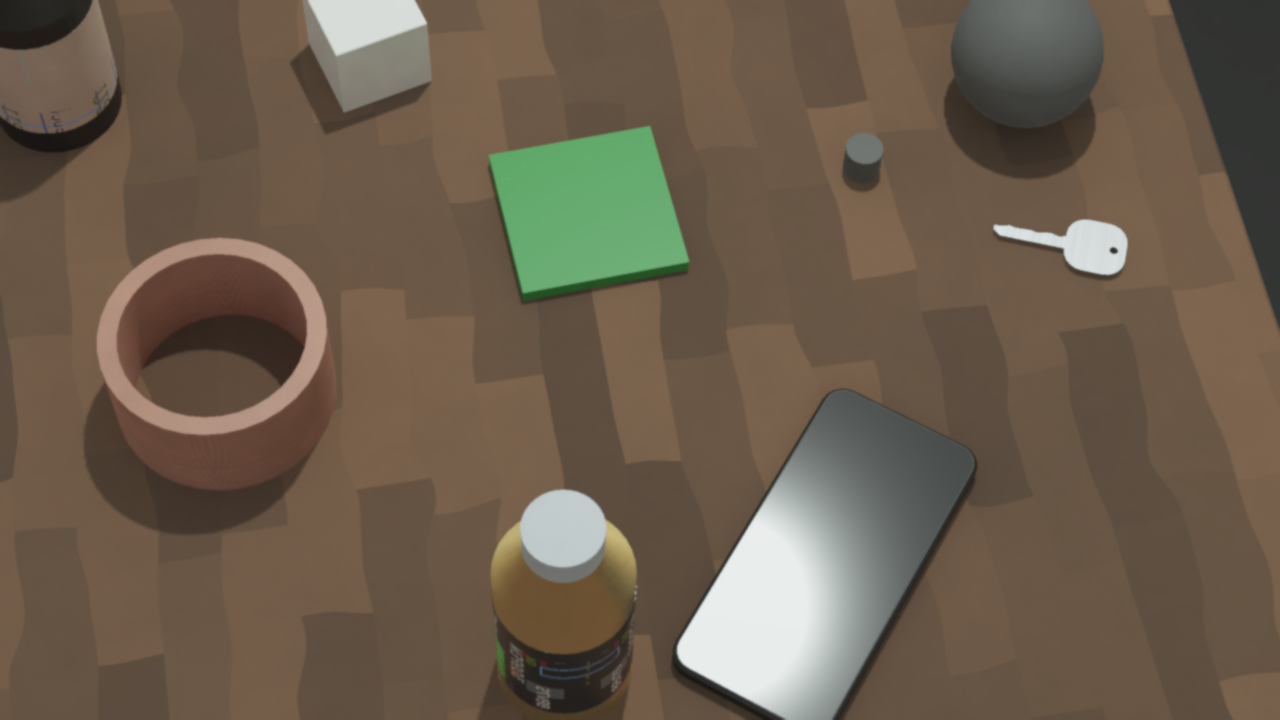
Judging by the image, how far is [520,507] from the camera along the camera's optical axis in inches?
39.38

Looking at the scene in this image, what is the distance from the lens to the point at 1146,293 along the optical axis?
1058mm

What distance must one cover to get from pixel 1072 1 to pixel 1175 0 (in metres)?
1.32

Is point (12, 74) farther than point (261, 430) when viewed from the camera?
Yes

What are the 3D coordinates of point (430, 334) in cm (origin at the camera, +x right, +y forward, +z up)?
(-8.9, 104.0, 1.1)

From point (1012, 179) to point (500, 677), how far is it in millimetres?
327

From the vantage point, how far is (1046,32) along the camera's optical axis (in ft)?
3.44

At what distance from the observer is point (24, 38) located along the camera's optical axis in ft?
3.32

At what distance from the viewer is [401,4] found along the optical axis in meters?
1.07

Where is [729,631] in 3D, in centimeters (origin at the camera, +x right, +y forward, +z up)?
(3.5, 96.6, -10.7)

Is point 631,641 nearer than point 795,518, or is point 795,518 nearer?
point 631,641

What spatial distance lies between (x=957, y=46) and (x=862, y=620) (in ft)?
0.87

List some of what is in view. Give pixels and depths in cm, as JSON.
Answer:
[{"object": "bottle", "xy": [564, 610], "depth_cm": 87.3}]

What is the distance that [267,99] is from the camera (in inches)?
43.27

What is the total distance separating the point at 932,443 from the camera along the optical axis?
101.0cm

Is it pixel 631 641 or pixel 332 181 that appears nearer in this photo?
pixel 631 641

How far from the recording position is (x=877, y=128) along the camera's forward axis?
1098 millimetres

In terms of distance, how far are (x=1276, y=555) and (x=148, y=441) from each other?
0.46m
